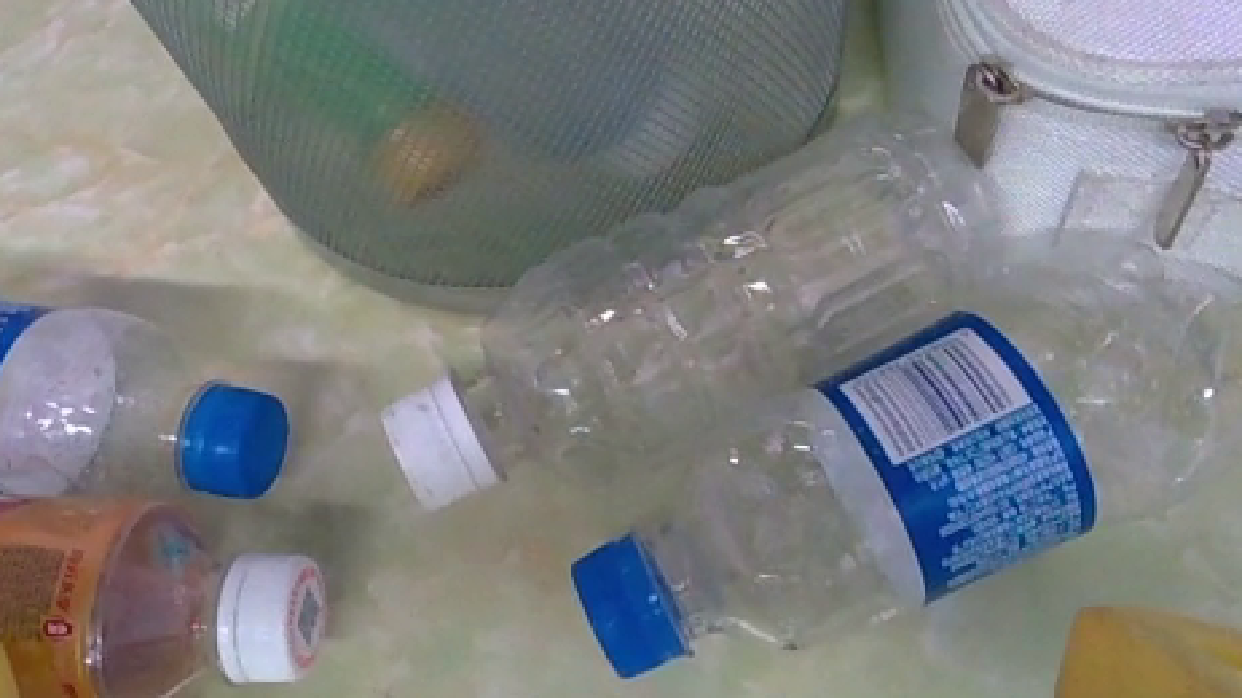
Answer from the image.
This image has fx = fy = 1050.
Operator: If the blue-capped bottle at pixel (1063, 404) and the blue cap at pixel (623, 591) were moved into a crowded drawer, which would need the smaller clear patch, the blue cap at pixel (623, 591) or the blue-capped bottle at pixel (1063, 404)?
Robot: the blue cap
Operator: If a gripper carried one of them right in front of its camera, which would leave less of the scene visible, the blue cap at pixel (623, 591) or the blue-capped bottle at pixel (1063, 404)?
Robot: the blue-capped bottle
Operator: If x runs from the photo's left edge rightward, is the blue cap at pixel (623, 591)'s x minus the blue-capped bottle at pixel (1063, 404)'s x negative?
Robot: yes
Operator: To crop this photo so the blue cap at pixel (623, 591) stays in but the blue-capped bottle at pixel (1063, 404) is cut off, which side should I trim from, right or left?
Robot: right
